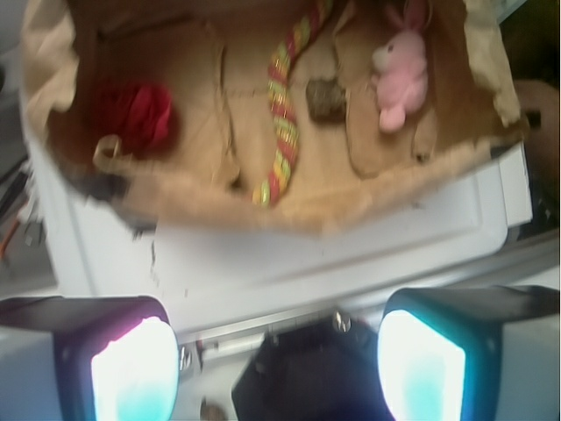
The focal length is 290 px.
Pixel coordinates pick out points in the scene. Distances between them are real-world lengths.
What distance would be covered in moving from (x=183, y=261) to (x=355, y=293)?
161 millimetres

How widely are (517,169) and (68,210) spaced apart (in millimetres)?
442

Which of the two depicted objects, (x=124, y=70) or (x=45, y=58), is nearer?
(x=45, y=58)

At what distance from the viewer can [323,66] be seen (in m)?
0.263

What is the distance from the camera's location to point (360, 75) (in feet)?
0.858

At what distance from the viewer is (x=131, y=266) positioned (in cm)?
25.9

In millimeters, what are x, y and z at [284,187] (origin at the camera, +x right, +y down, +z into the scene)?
(15, -24, 253)

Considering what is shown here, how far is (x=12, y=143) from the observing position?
0.927 feet

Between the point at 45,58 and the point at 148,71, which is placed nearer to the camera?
the point at 45,58

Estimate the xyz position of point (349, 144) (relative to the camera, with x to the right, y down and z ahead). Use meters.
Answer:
(0.074, -0.063, 0.260)

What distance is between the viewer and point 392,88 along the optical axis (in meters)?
0.235

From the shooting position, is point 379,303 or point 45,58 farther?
point 379,303

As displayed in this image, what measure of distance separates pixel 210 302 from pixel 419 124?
247mm

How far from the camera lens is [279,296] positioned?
266mm

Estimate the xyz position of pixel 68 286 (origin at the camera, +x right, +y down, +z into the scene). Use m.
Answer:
(-0.182, 0.066, 0.256)

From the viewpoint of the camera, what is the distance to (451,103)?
22.3cm

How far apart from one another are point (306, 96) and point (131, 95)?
0.147 metres

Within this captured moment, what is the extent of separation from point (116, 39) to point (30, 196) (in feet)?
0.598

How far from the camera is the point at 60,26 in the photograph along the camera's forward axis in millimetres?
138

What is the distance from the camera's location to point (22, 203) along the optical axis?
291 millimetres
